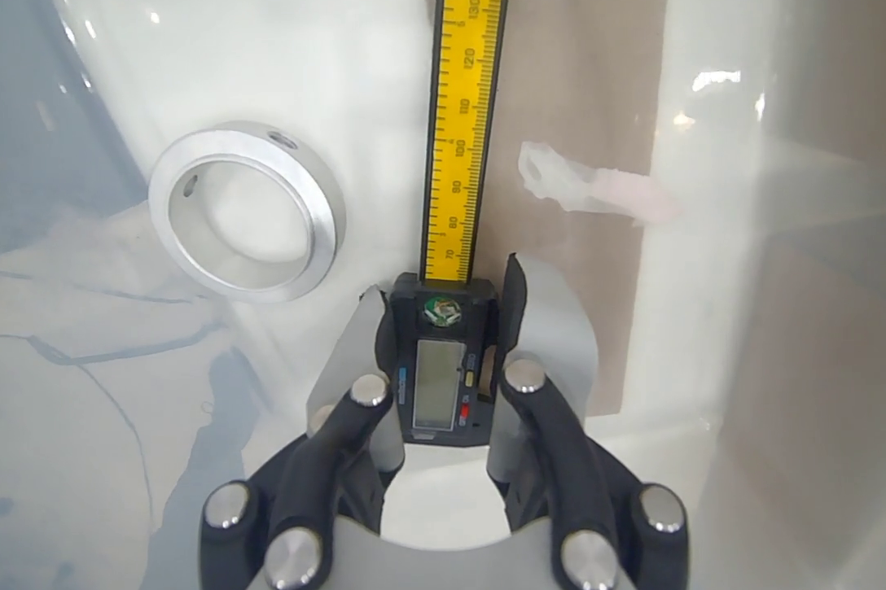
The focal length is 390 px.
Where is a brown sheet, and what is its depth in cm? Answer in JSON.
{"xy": [581, 45], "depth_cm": 8.8}
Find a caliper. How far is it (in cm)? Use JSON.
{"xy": [469, 87], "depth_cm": 8.8}
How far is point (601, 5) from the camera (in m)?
0.084
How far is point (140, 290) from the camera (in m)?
0.118
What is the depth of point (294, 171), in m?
0.094
